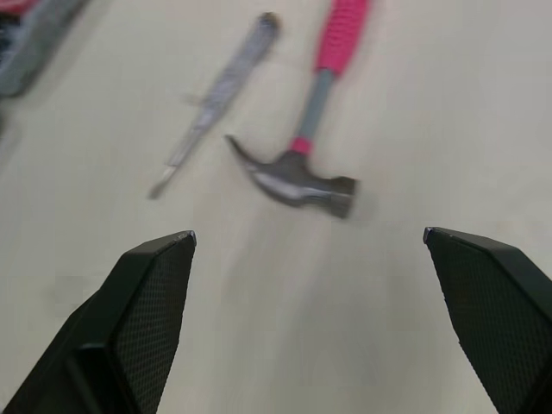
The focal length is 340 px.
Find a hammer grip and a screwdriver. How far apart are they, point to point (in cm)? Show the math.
Hammer grip: at (341, 32), depth ≈ 19.6 cm
Screwdriver: at (265, 30), depth ≈ 22.5 cm
Offset in the image plane ≈ 4.9 cm
Depth offset = 22.5 - 19.6 = 2.9 cm
Total distance = sqrt(offset in the image plane^2 + depth offset^2) = sqrt(4.9^2 + 2.9^2) = 5.7 cm
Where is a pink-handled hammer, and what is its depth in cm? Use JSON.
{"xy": [286, 178], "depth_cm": 18.6}
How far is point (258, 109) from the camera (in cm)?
20.8
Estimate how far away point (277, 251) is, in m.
0.180
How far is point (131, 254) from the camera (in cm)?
7.5
